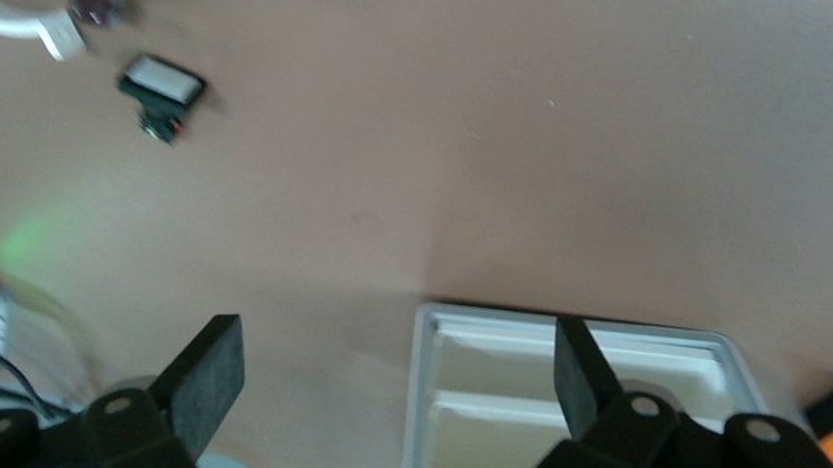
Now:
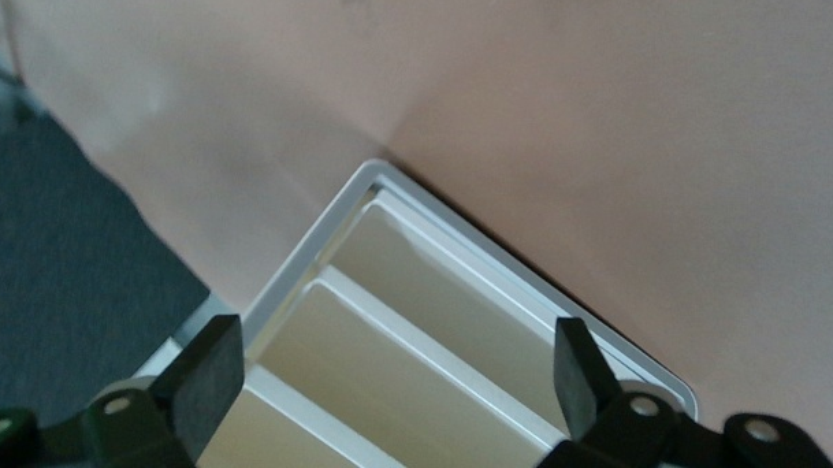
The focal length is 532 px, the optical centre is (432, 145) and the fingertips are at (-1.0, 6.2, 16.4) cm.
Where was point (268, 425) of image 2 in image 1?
out of view
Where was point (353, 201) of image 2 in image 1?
[428, 340]
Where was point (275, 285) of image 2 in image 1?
[415, 422]
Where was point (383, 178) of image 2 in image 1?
[436, 314]
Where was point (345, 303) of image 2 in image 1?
[470, 411]
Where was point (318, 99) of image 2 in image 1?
[363, 288]
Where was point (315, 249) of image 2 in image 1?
[424, 384]
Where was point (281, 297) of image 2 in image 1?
[423, 432]
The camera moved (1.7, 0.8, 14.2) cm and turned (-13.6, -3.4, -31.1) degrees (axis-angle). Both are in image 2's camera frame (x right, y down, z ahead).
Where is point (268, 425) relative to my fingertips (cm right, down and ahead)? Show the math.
Same point in image 1: out of view, so can't triangulate
Depth ≈ 26.4 cm
Right of the camera = (x - centre x) × depth / focal length = (268 - 432) × 26.4 / 532 = -8.1 cm
Down from the camera = (y - centre y) × depth / focal length = (425 - 145) × 26.4 / 532 = 13.9 cm
Offset = (right, down, depth) - fingertips = (-8.1, 13.9, 26.4) - (-1.0, 6.2, 16.4) = (-7.1, 7.7, 10.0) cm
Between the fingers? no
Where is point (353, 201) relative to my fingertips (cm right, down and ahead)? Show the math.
Same point in image 1: (428, 340)
Lens distortion: small
With the camera's turn undone = (428, 340) rotated by (13.6, 3.4, 31.1) degrees = (395, 191)
Disparity in x = 395 - 353 = 42 px
Pixels from centre = 395 - 432 = -37 px
Depth = (focal length × move right - pixels from centre × move ahead) / disparity = (532 × 1.7 - (-37) × 14.2) / 42 = (904.4 - (-525.4)) / 42 = 1429.8 / 42 = 34.0 cm
Right of the camera = (x - centre x) × depth / focal length = (353 - 432) × 34.0 / 532 = -5.0 cm
Down from the camera = (y - centre y) × depth / focal length = (201 - 145) × 34.0 / 532 = 3.6 cm
Offset = (right, down, depth) - fingertips = (-5.0, 3.6, 34.0) - (-1.0, 6.2, 16.4) = (-4.0, -2.6, 17.6) cm
Between the fingers? no
